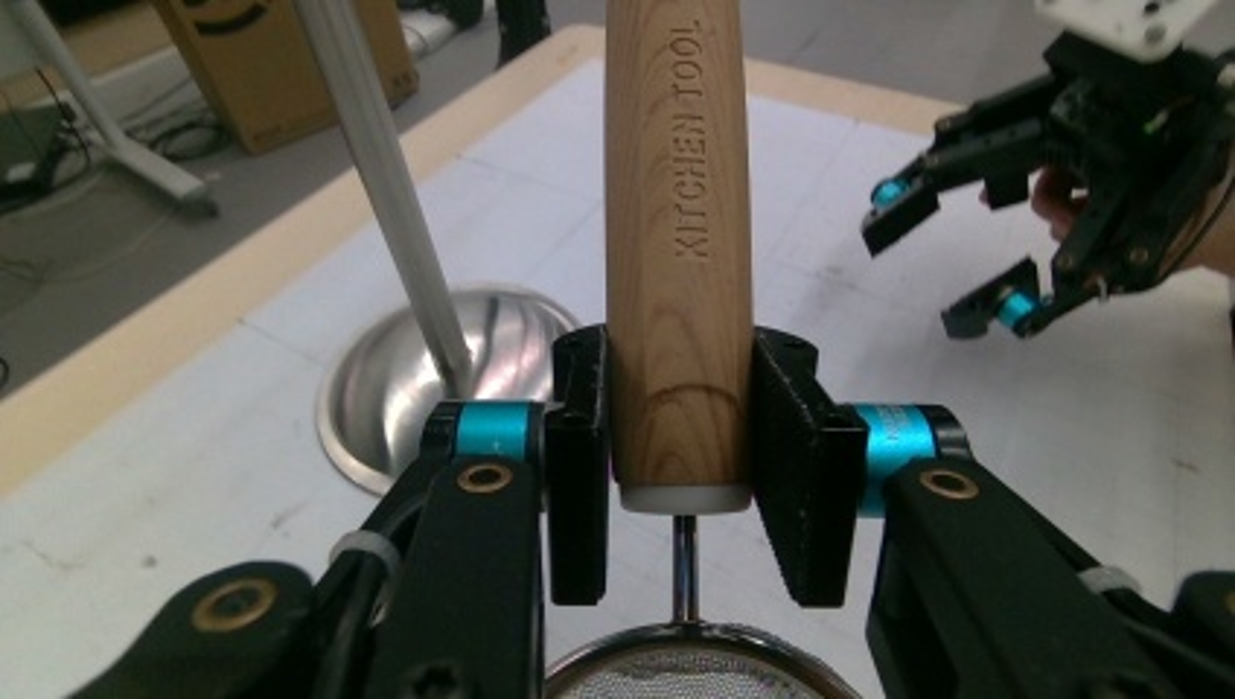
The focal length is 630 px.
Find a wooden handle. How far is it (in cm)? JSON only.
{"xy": [674, 83], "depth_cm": 9.3}
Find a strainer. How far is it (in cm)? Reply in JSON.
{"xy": [618, 671], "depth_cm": 8.7}
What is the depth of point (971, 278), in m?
0.386
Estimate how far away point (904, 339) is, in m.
0.355
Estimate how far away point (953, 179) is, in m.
0.296
